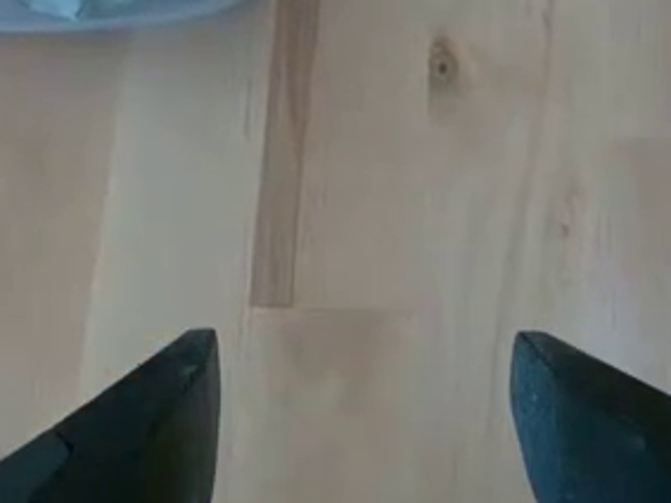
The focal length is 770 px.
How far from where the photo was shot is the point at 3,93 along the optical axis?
0.223 metres

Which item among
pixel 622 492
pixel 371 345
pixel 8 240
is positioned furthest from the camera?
pixel 8 240

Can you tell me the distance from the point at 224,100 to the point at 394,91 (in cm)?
4.7

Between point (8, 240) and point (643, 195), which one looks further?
point (8, 240)

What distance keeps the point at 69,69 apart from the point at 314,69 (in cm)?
7.4

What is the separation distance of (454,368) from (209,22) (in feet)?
0.391

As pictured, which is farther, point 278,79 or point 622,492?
point 278,79

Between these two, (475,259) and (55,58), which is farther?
(55,58)

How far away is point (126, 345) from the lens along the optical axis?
199 millimetres

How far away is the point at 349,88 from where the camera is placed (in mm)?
208

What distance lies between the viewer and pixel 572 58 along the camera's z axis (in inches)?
7.94

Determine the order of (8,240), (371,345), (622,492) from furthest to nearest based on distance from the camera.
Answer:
(8,240) > (371,345) > (622,492)

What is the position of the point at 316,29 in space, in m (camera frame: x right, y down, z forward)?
(-0.006, -0.062, 0.214)

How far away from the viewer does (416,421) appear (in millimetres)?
184

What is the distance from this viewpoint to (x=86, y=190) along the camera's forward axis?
211mm

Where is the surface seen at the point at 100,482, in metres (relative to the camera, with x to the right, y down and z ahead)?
(-0.019, 0.019, 0.063)

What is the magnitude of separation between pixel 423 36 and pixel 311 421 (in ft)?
0.348

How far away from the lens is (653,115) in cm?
19.5

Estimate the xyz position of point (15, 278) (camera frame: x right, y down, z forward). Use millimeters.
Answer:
(-88, 7, 207)

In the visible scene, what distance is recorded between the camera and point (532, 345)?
0.339ft

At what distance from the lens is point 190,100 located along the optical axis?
0.214 meters

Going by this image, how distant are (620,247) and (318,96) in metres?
0.086

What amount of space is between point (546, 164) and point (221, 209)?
85 millimetres
